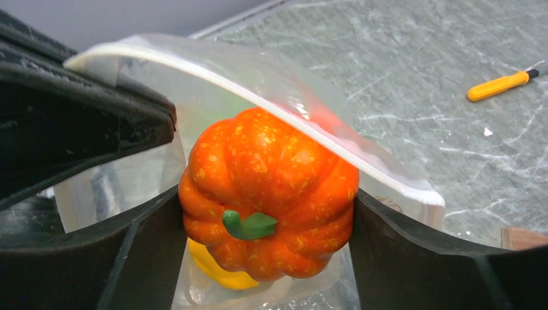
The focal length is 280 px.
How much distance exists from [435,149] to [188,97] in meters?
0.33

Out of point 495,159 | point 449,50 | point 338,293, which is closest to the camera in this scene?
point 338,293

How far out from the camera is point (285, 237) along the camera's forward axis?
4.39 inches

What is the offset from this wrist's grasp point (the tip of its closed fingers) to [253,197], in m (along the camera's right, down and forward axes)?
(-0.004, -0.002, -0.046)

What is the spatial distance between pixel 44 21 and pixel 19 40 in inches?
15.68

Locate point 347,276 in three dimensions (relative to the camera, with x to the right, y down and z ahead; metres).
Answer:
(0.072, 0.128, 0.292)

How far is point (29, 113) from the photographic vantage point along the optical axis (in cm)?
7.0

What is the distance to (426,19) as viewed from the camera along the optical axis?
431 millimetres

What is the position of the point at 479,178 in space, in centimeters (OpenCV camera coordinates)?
(23.9, 3.0, 33.1)

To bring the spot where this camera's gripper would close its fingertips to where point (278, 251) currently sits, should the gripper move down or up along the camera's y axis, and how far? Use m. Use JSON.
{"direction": "down", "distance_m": 0.021}

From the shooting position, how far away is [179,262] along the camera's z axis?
126 millimetres

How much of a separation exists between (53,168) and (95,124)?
0.067 ft

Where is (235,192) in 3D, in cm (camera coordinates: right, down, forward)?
(-1.6, 1.4, 10.5)

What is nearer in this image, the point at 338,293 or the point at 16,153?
the point at 16,153

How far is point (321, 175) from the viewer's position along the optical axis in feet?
0.33

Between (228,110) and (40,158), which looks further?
(228,110)

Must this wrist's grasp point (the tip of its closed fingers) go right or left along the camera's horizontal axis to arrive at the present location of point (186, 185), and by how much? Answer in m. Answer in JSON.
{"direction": "left", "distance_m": 0.032}

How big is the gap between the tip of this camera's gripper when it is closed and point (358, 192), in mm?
47

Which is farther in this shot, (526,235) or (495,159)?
(495,159)

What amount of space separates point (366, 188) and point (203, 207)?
0.25 m

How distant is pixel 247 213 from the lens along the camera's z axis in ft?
0.36

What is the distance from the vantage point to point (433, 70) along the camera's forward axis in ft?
1.29

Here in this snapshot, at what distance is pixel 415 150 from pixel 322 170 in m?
0.29

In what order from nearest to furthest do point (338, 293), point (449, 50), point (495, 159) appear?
point (338, 293), point (495, 159), point (449, 50)

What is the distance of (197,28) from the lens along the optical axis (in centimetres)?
46.2

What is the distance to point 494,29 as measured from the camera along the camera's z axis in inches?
16.51

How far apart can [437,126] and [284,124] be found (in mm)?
326
